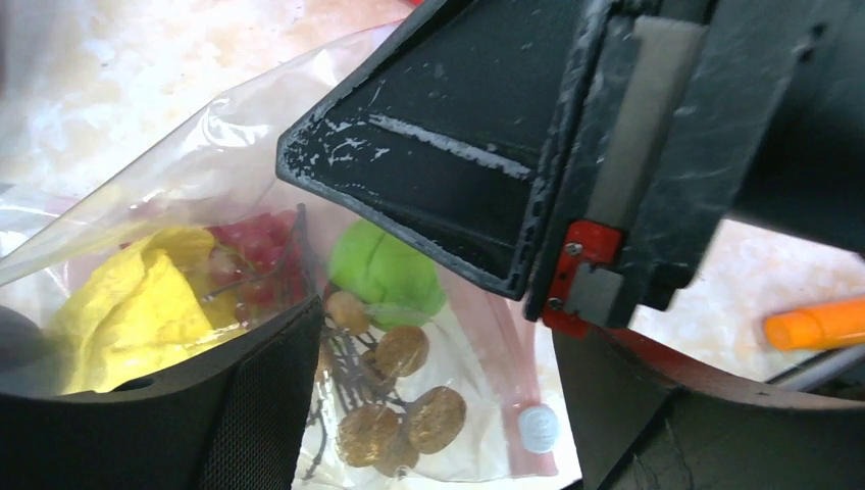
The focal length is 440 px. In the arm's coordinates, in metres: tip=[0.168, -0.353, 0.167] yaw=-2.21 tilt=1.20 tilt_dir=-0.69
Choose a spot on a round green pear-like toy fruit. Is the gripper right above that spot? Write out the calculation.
Round green pear-like toy fruit: pixel (379, 270)
Going straight down, the gripper lands at: (439, 302)
Error right in the picture ≈ -0.021 m
Error up in the picture ≈ 0.028 m
Picture right, in the arm's axes = (cos(yaw), sin(yaw)) = (cos(-2.21), sin(-2.21)) = (-0.597, -0.803)
Picture up, in the arm's axes = (-sin(yaw), cos(yaw)) = (0.803, -0.597)
Move = error right × picture right + error up × picture up = -0.021 × (-0.597, -0.803) + 0.028 × (0.803, -0.597) = (0.035, 0.000) m
Goal = tip + move = (0.168, -0.353) + (0.035, 0.000) = (0.203, -0.353) m
Distance to move = √(0.035² + 0.000²) = 0.035 m
Lined up (within 0.02 m)? 0.035 ≥ 0.02, so no
